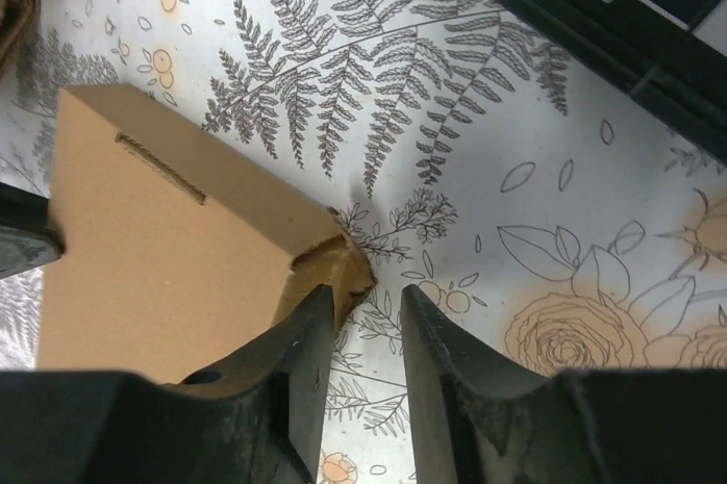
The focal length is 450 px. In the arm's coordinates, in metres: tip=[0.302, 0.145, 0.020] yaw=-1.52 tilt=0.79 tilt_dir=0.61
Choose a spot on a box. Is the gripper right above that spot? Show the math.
Box: pixel (203, 247)
Spot straight below the gripper: (388, 280)
Gap right in the image ≈ -0.055 m
Gap up in the image ≈ 0.013 m
Image right, in the arm's axes = (cos(yaw), sin(yaw)) = (cos(-1.52), sin(-1.52)) = (0.051, -0.999)
Image up, in the arm's axes = (-sin(yaw), cos(yaw)) = (0.999, 0.051)
Move = gap right × image right + gap up × image up = -0.055 × (0.051, -0.999) + 0.013 × (0.999, 0.051) = (0.010, 0.056) m
Target = tip + move = (0.302, 0.145) + (0.010, 0.056) = (0.312, 0.201) m
Distance to move = √(0.010² + 0.056²) = 0.057 m
Lined up (within 0.02 m)? 0.057 ≥ 0.02, so no
